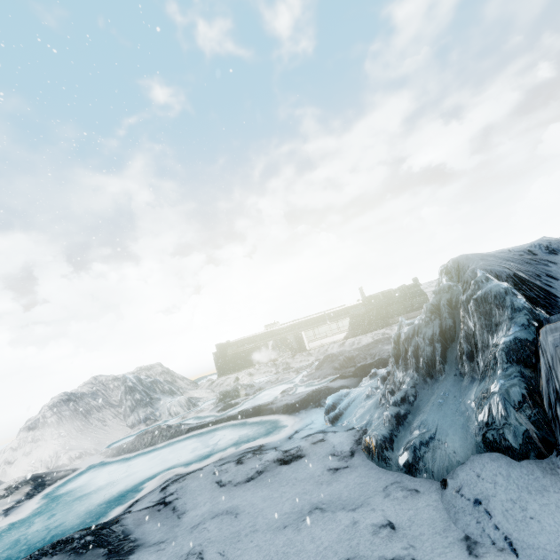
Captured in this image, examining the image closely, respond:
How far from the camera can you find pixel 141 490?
40.1ft

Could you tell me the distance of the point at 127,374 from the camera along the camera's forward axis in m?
35.8

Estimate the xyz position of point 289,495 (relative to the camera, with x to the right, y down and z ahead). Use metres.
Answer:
(0.28, 6.11, 8.00)

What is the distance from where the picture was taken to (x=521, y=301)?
21.5 ft

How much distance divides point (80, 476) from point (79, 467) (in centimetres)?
186

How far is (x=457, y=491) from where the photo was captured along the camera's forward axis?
19.1ft

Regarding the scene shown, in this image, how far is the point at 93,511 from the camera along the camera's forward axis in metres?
12.0

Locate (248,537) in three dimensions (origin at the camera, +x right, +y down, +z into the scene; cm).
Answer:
(-75, 611, 670)

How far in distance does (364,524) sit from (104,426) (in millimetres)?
28394

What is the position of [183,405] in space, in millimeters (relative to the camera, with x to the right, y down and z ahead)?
(-9511, 12405, 27881)

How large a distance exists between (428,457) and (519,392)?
2748mm

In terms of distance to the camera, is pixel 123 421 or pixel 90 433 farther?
pixel 123 421

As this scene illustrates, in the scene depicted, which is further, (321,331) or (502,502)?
(321,331)

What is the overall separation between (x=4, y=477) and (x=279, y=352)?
3557cm

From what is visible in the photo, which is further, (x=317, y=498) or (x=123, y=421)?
(x=123, y=421)

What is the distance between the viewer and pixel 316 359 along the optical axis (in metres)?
34.9

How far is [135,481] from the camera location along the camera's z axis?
14.0 m

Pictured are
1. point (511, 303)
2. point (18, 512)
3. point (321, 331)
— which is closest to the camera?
point (511, 303)

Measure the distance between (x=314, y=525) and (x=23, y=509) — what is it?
16547 millimetres

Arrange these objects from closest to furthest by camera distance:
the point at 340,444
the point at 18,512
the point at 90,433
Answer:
the point at 340,444 → the point at 18,512 → the point at 90,433

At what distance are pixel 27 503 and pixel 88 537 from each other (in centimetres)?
1109

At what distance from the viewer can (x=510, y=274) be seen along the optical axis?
844 centimetres

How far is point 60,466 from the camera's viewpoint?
19715 millimetres
